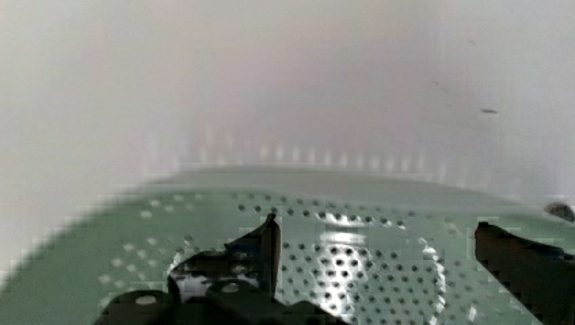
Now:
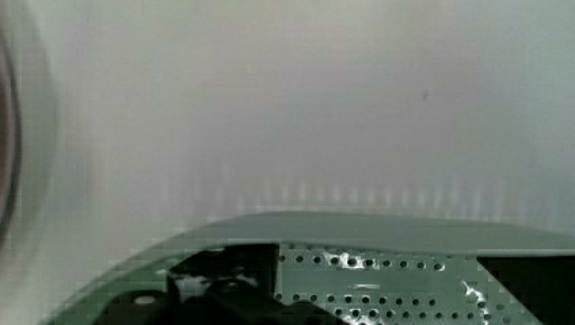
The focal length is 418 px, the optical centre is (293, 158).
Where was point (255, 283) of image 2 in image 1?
on the gripper
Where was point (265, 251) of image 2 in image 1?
on the gripper
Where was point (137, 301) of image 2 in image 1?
on the gripper
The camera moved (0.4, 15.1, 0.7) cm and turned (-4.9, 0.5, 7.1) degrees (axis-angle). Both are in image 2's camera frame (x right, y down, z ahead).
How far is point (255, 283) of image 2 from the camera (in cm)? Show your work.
In image 1: it moves with the camera, so can't triangulate
Depth by eye ≈ 10.9 cm
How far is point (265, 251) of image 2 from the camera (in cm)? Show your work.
In image 1: it moves with the camera, so can't triangulate
Depth by eye ≈ 12.8 cm
